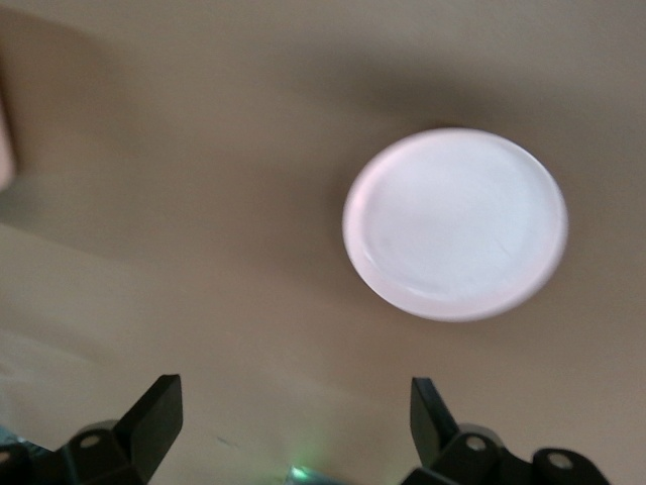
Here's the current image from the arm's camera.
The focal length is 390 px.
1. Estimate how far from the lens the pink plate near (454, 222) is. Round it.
36 centimetres
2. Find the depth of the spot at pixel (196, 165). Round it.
39 centimetres
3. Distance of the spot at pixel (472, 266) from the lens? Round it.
37 centimetres
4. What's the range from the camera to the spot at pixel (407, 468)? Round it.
54 centimetres
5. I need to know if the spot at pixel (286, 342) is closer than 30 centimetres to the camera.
No
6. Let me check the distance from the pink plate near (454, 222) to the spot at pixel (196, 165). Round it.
26 centimetres
